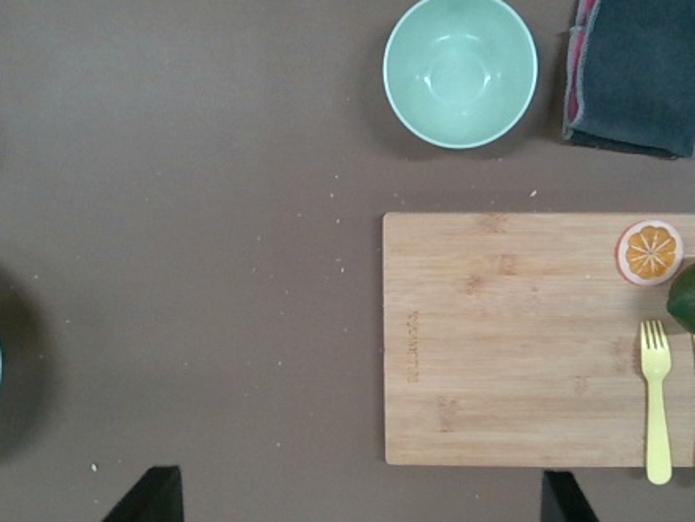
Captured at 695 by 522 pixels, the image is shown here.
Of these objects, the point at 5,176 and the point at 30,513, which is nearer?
the point at 5,176

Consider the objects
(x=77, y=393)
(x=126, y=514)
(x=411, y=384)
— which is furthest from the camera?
(x=77, y=393)

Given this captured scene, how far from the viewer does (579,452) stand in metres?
0.55

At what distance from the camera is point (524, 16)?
50.3cm

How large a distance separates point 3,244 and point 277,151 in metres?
0.28

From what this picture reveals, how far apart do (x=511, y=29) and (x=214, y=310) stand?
359mm

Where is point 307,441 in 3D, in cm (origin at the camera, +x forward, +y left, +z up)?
(59.4, 3.8, -17.4)

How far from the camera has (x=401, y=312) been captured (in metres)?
0.55

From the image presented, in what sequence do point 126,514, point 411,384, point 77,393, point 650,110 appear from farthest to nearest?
1. point 77,393
2. point 411,384
3. point 650,110
4. point 126,514

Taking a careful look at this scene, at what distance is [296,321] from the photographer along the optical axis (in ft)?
1.88

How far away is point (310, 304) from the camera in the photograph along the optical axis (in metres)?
0.57

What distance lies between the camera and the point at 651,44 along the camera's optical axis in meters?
0.48

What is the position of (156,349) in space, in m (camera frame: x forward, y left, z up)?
(0.598, 0.180, -0.085)

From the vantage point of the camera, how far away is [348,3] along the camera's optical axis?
52.1cm

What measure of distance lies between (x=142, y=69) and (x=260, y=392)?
31.2cm

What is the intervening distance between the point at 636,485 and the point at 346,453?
0.28m

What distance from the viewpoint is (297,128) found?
21.42 inches

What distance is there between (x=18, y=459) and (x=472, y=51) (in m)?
0.59

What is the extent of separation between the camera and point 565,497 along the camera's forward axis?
0.13 metres

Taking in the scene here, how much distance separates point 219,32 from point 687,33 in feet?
1.30

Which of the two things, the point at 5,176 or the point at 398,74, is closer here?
the point at 398,74

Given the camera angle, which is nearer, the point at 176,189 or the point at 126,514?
the point at 126,514

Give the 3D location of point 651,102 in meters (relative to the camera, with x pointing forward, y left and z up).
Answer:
(0.480, -0.251, 0.131)
